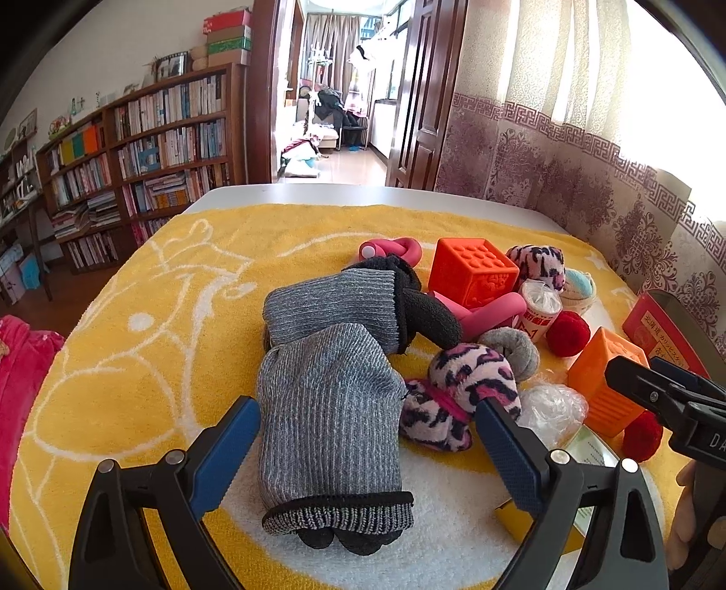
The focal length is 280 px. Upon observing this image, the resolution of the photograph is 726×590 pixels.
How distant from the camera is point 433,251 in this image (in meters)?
0.311

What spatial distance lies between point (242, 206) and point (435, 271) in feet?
1.065

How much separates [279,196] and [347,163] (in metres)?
3.428

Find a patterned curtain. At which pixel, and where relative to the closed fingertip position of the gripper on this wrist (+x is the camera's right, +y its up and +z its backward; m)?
[567,150], offset (0.442, 0.408, -0.281)

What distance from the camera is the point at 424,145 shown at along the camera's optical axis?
108.7 centimetres

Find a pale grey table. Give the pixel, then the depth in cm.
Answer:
[345,193], 45.1 cm

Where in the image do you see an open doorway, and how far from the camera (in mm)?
(336, 100), 3285 mm

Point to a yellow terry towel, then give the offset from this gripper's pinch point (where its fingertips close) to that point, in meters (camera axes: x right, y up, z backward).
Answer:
(150, 345), offset (-0.167, 0.015, -0.036)

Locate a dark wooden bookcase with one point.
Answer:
(150,150)

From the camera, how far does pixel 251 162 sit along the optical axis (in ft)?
4.294

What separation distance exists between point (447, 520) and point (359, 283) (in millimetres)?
133

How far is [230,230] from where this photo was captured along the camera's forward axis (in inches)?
12.21

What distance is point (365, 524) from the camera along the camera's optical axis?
0.075 meters

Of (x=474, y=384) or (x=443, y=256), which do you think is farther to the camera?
(x=443, y=256)

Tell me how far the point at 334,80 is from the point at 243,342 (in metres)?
4.923

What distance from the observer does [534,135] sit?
0.439 m

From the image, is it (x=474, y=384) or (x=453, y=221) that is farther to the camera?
(x=453, y=221)

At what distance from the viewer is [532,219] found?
503 mm

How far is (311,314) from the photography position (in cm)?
14.5

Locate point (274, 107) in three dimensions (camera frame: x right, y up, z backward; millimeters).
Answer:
(-539, 1226, -1202)

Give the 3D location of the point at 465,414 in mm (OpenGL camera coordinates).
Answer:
(49, -47, -127)

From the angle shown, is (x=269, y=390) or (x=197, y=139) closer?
(x=269, y=390)

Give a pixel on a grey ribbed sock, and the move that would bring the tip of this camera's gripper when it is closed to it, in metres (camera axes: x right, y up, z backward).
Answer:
[329,422], offset (-0.014, -0.003, 0.034)
